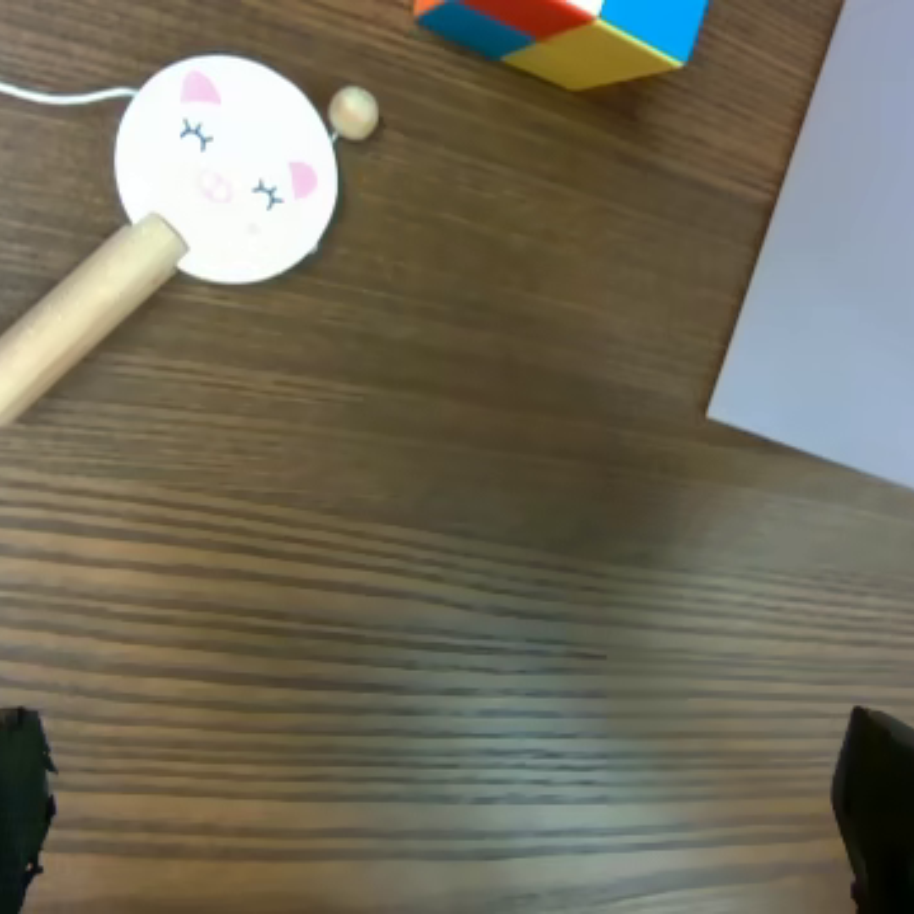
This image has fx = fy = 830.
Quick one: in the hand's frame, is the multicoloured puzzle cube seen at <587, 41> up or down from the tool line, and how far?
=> 0.075 m up.
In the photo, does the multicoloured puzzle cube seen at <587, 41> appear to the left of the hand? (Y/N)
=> N.
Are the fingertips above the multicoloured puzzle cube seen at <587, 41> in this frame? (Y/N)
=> N.
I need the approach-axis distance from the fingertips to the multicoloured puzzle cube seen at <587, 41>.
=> 0.135 m.
